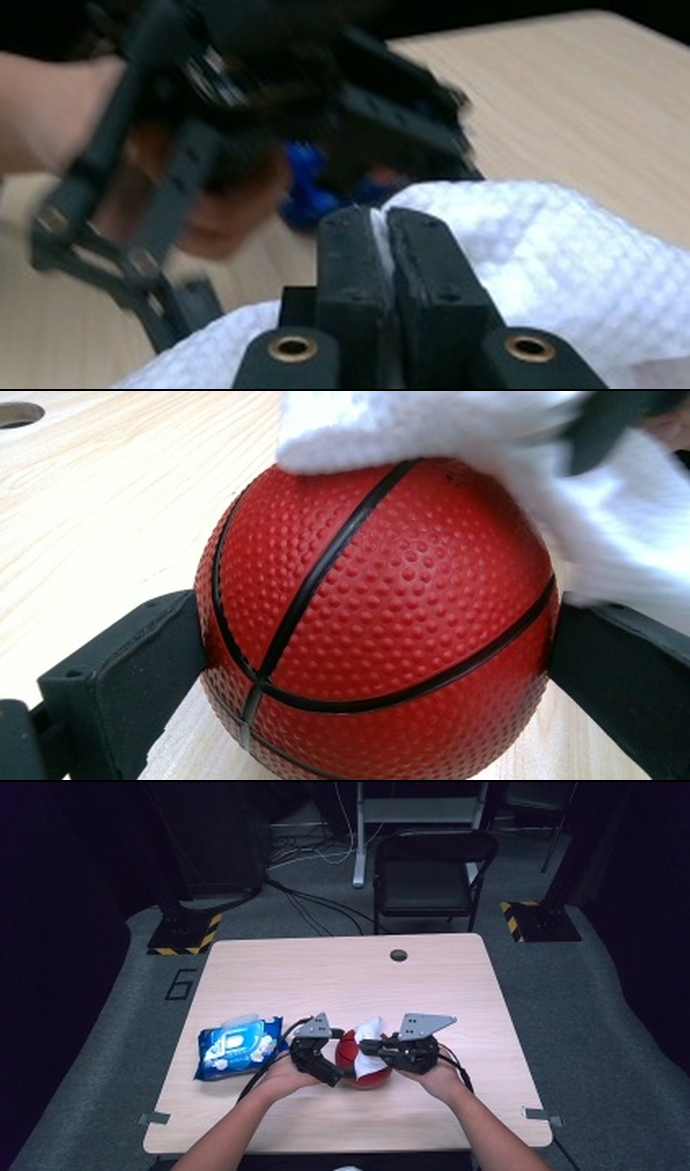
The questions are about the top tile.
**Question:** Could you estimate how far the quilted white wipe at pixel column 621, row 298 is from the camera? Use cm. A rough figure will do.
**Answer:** About 9 cm

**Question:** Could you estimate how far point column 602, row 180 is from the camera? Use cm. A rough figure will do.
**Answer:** About 39 cm

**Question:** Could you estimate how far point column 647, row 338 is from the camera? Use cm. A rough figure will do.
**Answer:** About 9 cm

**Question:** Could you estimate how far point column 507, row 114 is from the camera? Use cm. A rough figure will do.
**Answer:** About 46 cm

